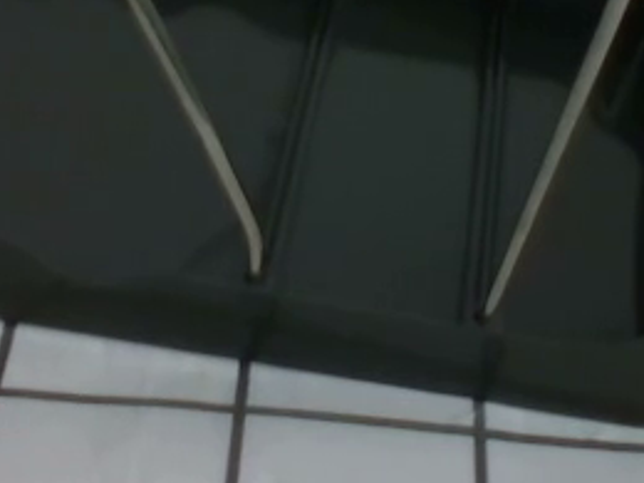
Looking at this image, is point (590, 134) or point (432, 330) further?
point (590, 134)

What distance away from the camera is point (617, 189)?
1.228 feet

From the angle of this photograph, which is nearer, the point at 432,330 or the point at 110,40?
the point at 432,330

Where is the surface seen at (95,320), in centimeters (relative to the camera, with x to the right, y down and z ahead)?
(-4.7, 1.6, 31.5)

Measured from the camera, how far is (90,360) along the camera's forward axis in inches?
12.49

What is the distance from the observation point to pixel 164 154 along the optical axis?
0.366m

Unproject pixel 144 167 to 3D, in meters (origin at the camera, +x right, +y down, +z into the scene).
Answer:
(-0.042, -0.018, 0.362)

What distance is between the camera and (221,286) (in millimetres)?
302

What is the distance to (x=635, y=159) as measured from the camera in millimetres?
384

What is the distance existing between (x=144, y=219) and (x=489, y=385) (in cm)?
9.1

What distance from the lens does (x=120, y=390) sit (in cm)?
31.3

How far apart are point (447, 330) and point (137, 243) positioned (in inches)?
3.20

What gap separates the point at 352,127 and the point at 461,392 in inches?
3.51

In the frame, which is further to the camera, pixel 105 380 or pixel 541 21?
pixel 541 21

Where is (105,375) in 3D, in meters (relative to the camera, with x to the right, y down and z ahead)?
(-0.045, 0.028, 0.315)

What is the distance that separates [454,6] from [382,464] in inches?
6.26

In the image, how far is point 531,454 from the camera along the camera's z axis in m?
0.313

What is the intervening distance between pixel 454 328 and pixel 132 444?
0.068 meters

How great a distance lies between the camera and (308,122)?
37.9 centimetres

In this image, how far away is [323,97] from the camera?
38.7 cm

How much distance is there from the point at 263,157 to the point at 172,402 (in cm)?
8.0
